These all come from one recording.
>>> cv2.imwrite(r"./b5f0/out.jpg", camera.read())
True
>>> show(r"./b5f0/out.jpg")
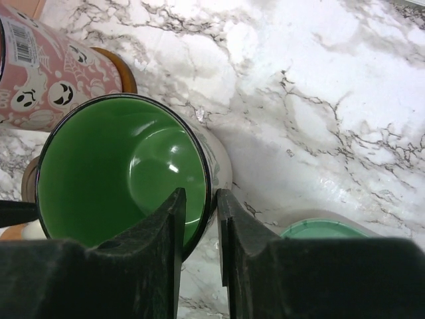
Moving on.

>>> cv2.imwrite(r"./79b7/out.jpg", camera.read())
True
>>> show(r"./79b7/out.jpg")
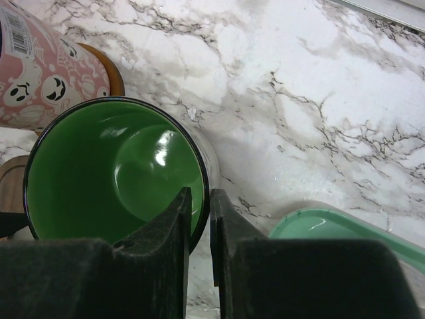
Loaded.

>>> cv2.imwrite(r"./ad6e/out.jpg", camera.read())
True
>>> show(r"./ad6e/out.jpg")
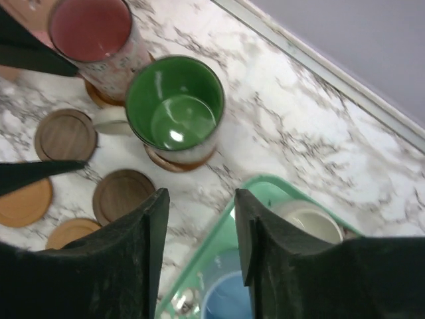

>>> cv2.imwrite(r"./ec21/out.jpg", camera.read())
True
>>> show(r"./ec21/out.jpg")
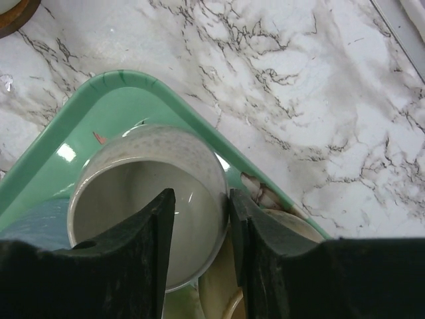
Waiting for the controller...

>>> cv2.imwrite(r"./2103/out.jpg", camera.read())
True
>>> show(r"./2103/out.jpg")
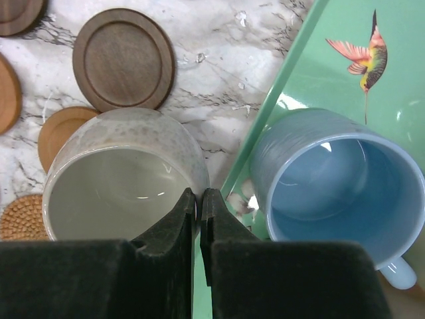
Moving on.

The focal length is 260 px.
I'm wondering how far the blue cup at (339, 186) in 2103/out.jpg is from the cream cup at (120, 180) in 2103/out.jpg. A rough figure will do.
I'd say 18 centimetres.
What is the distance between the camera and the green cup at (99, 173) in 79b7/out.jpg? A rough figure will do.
About 19 centimetres.
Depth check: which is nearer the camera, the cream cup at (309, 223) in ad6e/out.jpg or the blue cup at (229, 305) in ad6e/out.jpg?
The cream cup is the nearer one.
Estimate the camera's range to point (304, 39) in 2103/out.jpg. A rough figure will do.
I'd estimate 20 centimetres.
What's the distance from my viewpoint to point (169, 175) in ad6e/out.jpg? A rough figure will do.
Its depth is about 38 centimetres.
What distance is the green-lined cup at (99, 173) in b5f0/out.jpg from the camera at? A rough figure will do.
19 centimetres or so.
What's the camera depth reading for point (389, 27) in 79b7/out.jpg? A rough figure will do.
Somewhere near 22 centimetres.
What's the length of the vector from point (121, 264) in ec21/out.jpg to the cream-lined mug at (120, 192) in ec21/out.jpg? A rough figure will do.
My estimate is 11 centimetres.
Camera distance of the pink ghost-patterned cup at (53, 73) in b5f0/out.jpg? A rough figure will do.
18 centimetres, roughly.
